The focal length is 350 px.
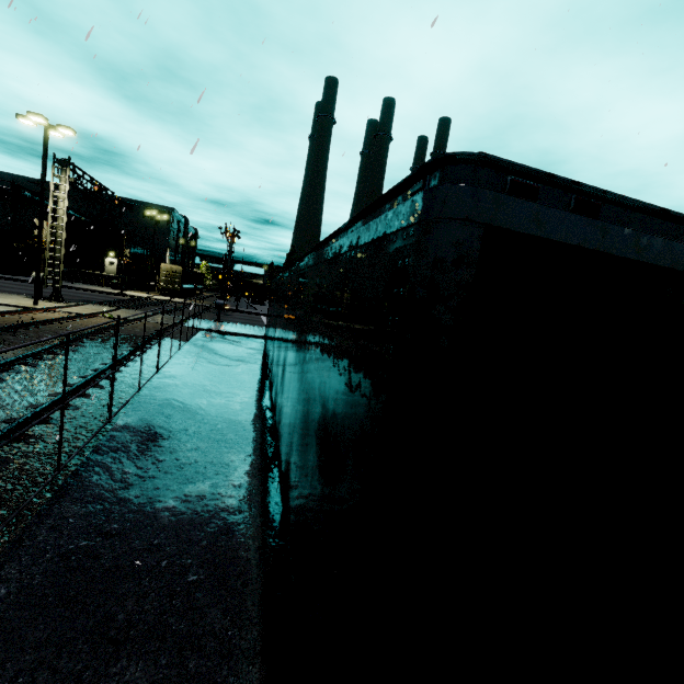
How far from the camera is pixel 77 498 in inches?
196

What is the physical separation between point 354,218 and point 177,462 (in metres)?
6.21

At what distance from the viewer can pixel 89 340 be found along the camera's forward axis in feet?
44.1

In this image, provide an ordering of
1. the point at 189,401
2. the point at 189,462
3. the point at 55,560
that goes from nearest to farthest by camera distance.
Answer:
1. the point at 55,560
2. the point at 189,462
3. the point at 189,401

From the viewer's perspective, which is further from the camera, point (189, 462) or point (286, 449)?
point (189, 462)

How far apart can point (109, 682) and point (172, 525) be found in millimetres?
2042

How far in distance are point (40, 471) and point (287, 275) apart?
5.04 meters

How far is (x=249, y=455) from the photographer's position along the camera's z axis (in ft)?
24.2

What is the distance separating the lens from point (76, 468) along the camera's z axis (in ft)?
18.1

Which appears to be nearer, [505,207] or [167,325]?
[505,207]

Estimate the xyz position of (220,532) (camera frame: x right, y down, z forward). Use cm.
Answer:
(-173, 270, 498)

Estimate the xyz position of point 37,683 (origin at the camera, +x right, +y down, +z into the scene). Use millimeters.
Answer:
(-2510, 2813, 2899)

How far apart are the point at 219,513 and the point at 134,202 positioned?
7721 cm

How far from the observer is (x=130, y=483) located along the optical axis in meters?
5.76

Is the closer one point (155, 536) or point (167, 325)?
point (155, 536)

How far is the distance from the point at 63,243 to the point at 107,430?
21.4 m

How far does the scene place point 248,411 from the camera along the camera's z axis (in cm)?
994

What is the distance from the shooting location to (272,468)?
6.99m

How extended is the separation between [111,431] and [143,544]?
3.19 metres

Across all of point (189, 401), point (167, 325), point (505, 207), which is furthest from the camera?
point (167, 325)

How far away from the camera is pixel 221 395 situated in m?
11.0

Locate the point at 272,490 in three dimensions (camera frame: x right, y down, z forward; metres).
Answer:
(-1.25, 2.63, 6.22)

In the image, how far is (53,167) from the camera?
835 inches
